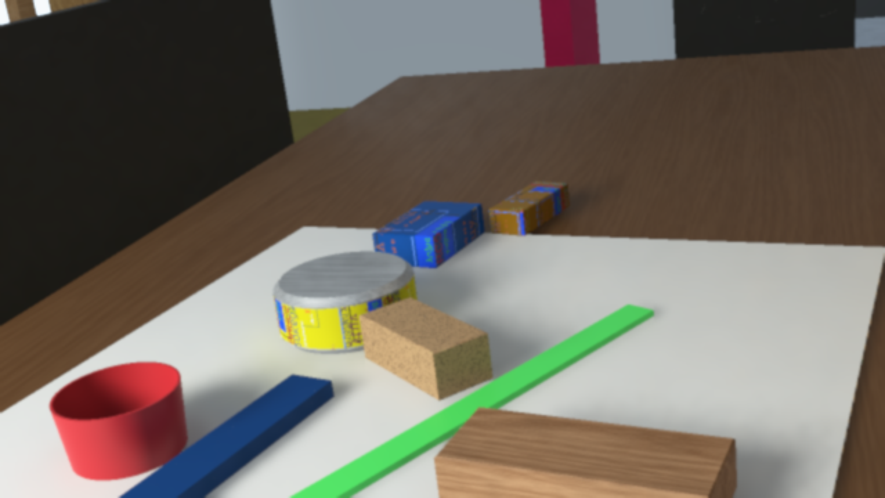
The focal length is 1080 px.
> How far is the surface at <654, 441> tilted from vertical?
Approx. 90 deg.
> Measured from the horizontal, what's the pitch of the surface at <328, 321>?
Approx. 90 deg.
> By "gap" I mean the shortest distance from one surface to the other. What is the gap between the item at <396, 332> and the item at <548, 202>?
Approx. 7.1 inches.
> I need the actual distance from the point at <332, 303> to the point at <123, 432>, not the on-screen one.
Approx. 5.8 inches.
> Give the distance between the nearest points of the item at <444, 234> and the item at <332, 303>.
Approx. 2.3 inches.
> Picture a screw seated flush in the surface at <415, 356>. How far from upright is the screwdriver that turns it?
Approx. 90 deg.
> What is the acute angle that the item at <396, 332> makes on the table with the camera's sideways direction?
Approx. 56 deg.
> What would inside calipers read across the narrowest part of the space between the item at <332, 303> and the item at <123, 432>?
Approx. 3.5 inches.
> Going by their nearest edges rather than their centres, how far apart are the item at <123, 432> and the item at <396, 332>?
Approx. 4.2 inches.
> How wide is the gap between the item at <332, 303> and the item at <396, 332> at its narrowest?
Approx. 0.2 inches.
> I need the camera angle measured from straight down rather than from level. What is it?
Approx. 71 deg.
